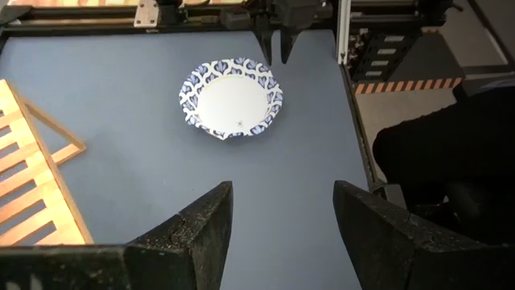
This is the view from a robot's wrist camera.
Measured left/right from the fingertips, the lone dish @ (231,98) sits 2.6in left.
